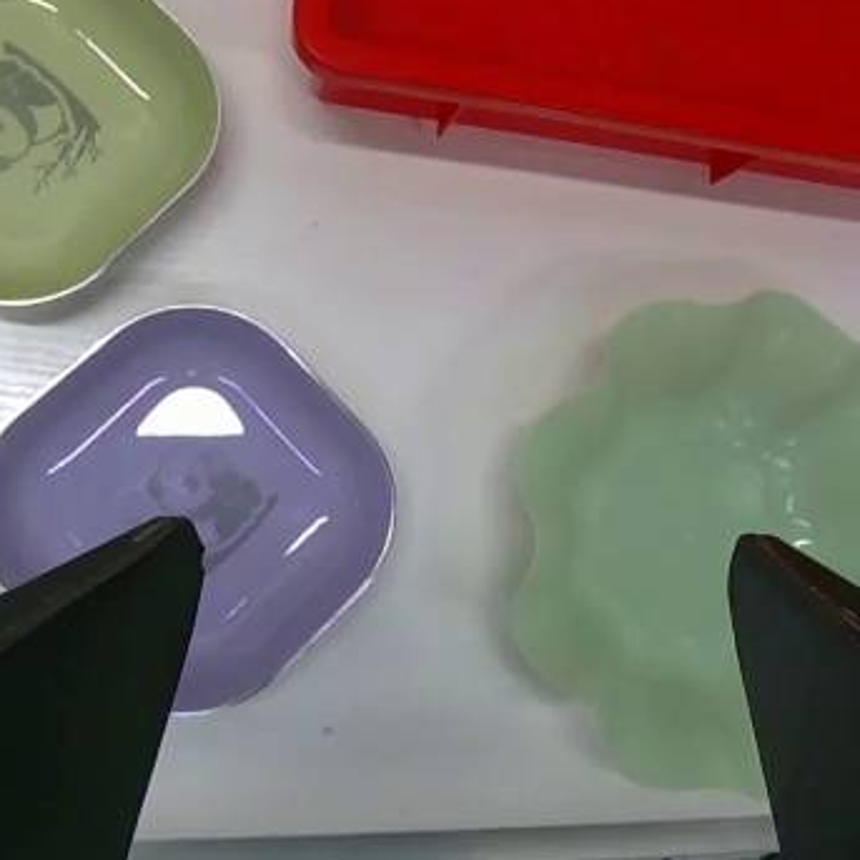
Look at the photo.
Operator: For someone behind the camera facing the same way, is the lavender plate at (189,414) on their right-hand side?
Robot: No.
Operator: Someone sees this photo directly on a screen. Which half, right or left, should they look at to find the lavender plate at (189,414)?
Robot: Left.
